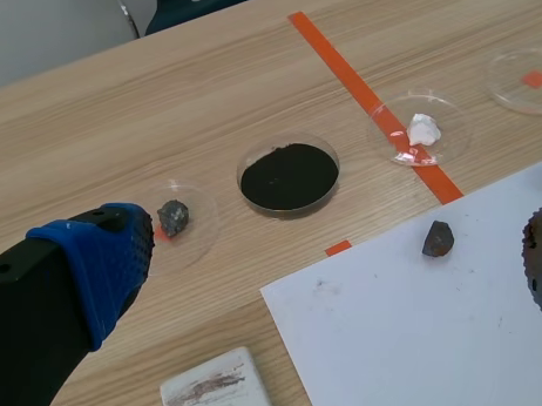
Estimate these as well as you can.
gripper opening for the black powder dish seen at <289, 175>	3.5 inches
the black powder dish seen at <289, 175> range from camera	15.9 inches
